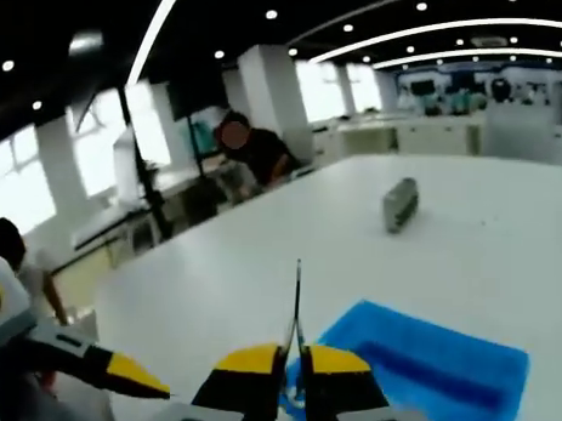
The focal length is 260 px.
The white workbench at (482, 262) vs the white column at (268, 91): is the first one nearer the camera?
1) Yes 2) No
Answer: 1
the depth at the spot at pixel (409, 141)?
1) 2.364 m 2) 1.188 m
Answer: 1
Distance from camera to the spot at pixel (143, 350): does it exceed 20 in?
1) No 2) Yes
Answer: 1
